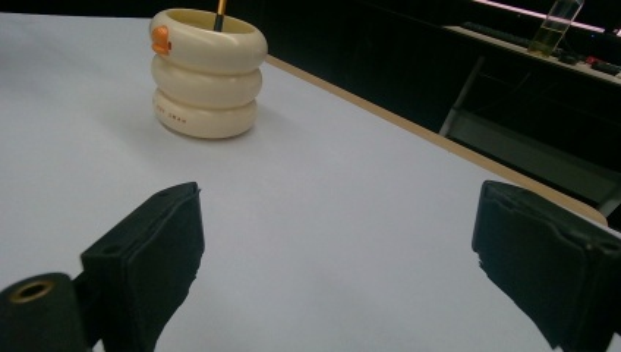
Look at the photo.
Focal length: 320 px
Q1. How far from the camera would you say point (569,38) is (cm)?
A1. 127.2 cm

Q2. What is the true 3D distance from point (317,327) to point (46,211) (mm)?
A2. 182 mm

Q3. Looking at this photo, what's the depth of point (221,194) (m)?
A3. 0.252 m

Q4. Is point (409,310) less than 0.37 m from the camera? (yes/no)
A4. yes

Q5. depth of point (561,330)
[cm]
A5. 6.5 cm

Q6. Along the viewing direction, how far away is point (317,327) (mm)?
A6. 179 mm

